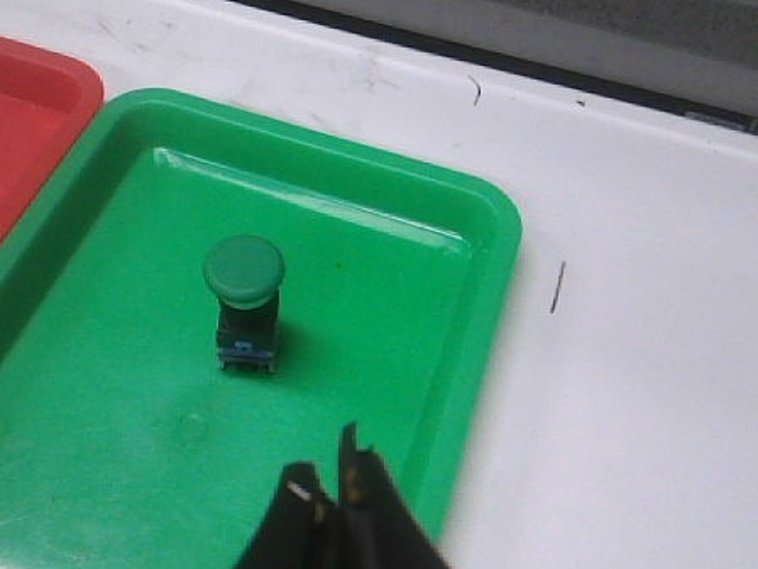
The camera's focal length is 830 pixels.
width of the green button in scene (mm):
37
